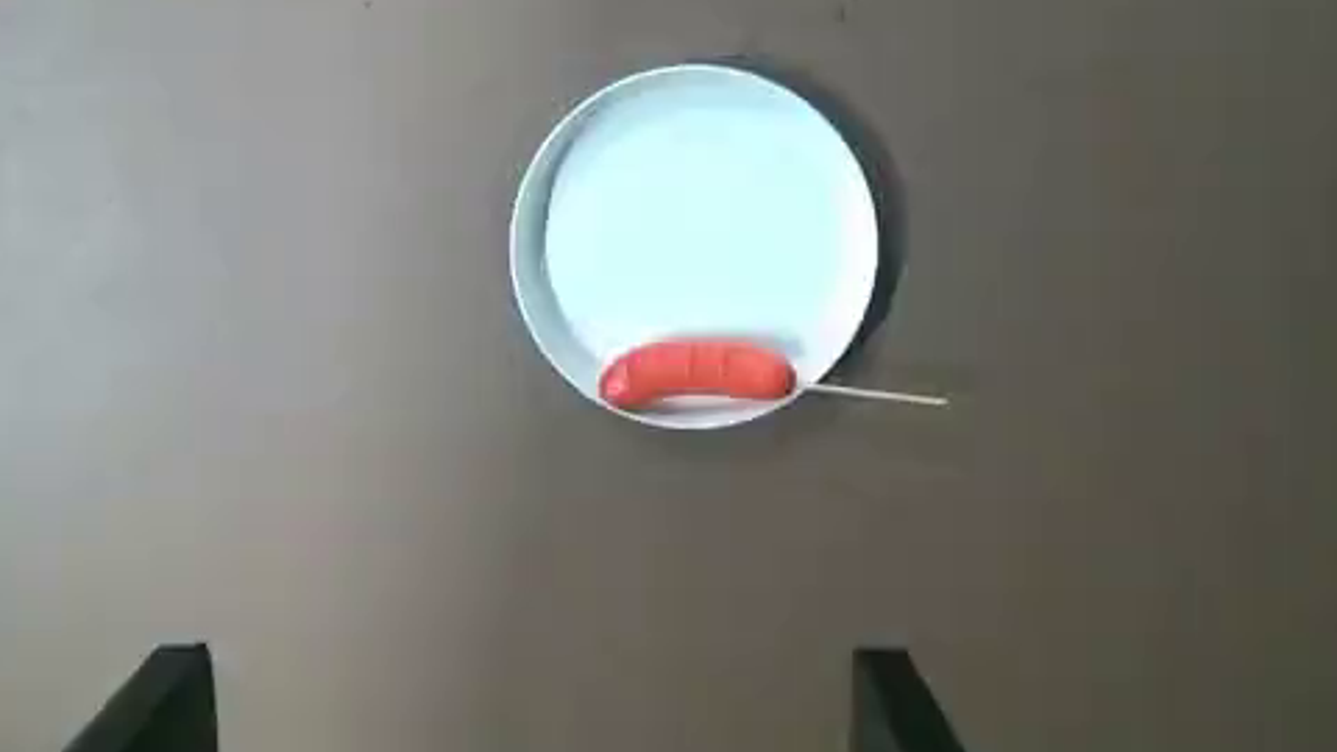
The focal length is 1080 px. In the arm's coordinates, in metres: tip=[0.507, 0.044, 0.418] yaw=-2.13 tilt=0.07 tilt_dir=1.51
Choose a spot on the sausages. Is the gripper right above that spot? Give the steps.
Sausages: at (697, 380)
Spot straight below the gripper: (636, 267)
Offset right in the picture ≈ 0.031 m
Offset up in the picture ≈ -0.053 m
Picture right, in the arm's axes = (cos(yaw), sin(yaw)) = (cos(-2.13), sin(-2.13)) = (-0.531, -0.848)
Picture up, in the arm's axes = (-sin(yaw), cos(yaw)) = (0.848, -0.531)
Move = offset right × picture right + offset up × picture up = 0.031 × (-0.531, -0.848) + (-0.053) × (0.848, -0.531) = (-0.061, 0.002) m
New position = tip + move = (0.507, 0.044) + (-0.061, 0.002) = (0.446, 0.046) m
Distance to move = √((-0.061)² + 0.002²) = 0.061 m
Lined up (within 0.02 m)? 0.061 ≥ 0.02, so no
